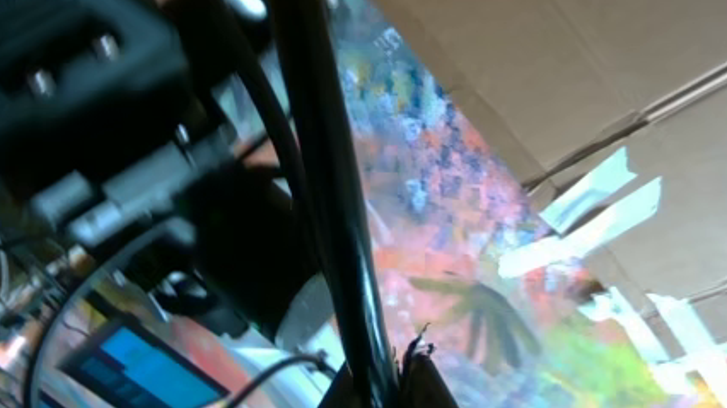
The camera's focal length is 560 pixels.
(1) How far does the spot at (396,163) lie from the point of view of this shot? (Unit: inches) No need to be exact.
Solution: ~40in.
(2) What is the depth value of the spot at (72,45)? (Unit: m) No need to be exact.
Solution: ~0.16m.
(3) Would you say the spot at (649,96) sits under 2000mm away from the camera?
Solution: Yes.
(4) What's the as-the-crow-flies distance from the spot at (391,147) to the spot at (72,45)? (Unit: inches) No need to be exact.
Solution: ~33in.
